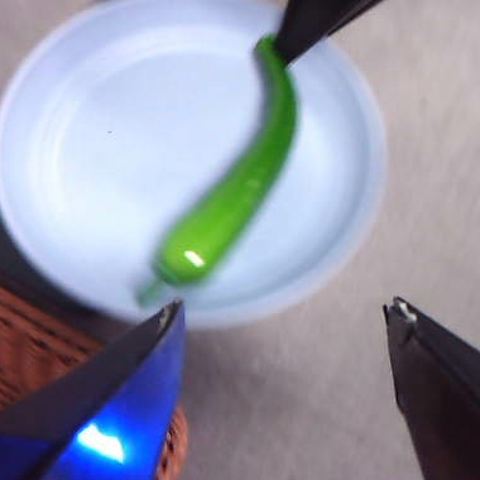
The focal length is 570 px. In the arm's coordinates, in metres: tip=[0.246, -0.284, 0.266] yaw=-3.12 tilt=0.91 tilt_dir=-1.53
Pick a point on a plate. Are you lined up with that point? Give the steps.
Plate: pixel (66, 164)
Going straight down, the gripper lands at: (301, 467)
Gap right in the image ≈ -0.146 m
Gap up in the image ≈ 0.167 m
Image right, in the arm's axes = (cos(yaw), sin(yaw)) = (cos(-3.12), sin(-3.12)) = (-1.000, -0.022)
Image up, in the arm's axes = (-sin(yaw), cos(yaw)) = (0.022, -1.000)
Move = gap right × image right + gap up × image up = -0.146 × (-1.000, -0.022) + 0.167 × (0.022, -1.000) = (0.150, -0.164) m
Goal = tip + move = (0.246, -0.284) + (0.150, -0.164) = (0.396, -0.448) m
Length of the move = √(0.150² + (-0.164)²) = 0.222 m
Lined up (within 0.02 m)? 0.222 ≥ 0.02, so no
